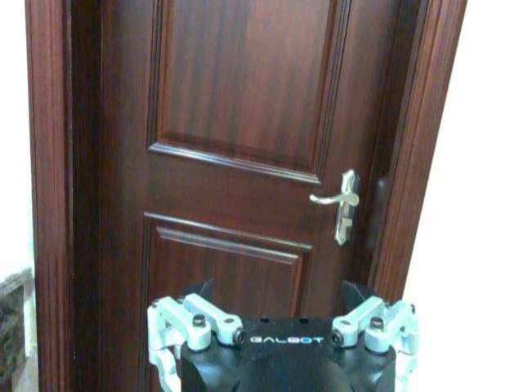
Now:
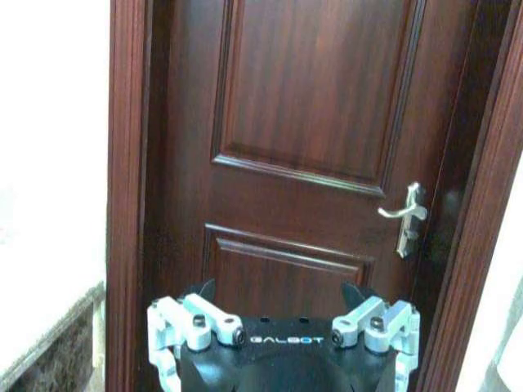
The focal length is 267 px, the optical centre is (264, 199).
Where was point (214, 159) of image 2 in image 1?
[150, 147]
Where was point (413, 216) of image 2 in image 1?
[348, 204]
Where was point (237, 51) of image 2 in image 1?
[170, 39]
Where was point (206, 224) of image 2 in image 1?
[145, 213]
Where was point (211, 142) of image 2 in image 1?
[146, 130]
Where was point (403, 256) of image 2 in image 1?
[340, 243]
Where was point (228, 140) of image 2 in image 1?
[164, 128]
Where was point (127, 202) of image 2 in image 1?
[53, 189]
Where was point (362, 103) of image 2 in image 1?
[296, 91]
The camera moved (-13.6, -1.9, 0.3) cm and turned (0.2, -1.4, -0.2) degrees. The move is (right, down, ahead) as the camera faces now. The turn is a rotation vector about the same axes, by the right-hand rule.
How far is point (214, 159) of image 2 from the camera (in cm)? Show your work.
Match in image 1: (150, 147)
Lens distortion: small, but non-square pixels can throw off triangulation
Estimated depth ~ 64.2 cm
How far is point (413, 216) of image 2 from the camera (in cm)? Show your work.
Match in image 1: (348, 204)
Lens distortion: small
Without the rotation = (348, 204) rotated by (-0.2, 1.4, 0.2) degrees = (355, 205)
Shift in x = 355 - 413 = -58 px
Pixels from centre = 355 - 264 = 91 px
Depth = (focal length * move right - pixels from centre * move ahead) / shift = (267 * (-13.6) - 91 * 0.3) / (-58) = (-3631.2 - 27.3) / (-58) = -3658.5 / (-58) = 63.1 cm
